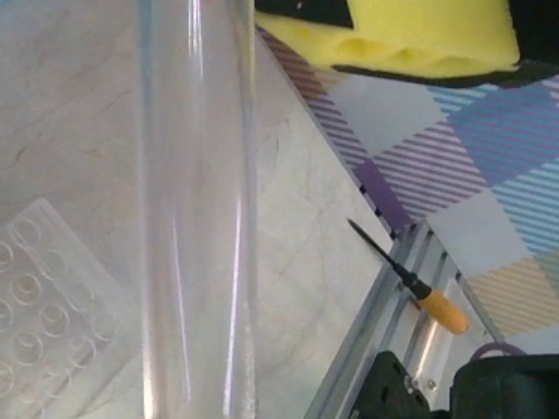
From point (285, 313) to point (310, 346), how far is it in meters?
0.032

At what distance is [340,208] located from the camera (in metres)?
0.547

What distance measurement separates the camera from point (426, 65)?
0.134m

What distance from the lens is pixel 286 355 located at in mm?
410

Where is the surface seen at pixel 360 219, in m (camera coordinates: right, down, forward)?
(0.074, 0.010, 0.569)

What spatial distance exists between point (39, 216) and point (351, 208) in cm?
32.5

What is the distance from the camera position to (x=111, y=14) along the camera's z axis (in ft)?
1.362

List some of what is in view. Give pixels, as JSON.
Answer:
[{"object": "clear test tube", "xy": [195, 196]}]

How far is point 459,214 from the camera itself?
0.661 m

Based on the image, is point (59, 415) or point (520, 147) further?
point (520, 147)

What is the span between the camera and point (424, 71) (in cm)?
13.8

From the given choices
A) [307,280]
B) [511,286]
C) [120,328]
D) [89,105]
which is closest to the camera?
[120,328]

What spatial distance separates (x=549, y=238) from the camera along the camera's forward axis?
2.096ft

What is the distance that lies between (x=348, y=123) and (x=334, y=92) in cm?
3.7

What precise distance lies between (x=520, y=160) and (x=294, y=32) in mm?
548

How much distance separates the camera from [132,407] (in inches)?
11.72

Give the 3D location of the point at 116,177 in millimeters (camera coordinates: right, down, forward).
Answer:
(-101, -20, 356)

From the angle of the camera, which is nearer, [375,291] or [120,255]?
[120,255]
